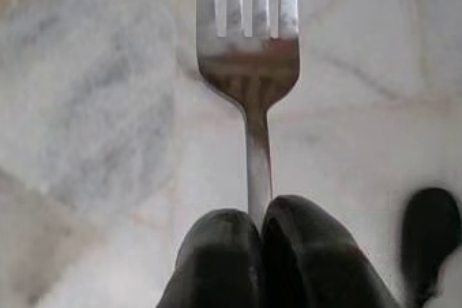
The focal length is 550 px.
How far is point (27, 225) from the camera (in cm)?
73.9
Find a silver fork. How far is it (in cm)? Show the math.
Location: (252, 70)
Edge pixels: (198, 53), (297, 53)
Apparent span = 297 - 198 = 99 px
Actual span: about 2.3 cm
Depth = focal length * actual span / apparent span = 550 * 2.3 / 99 = 12.8 cm
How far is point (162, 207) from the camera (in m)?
0.71
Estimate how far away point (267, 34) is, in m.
0.13
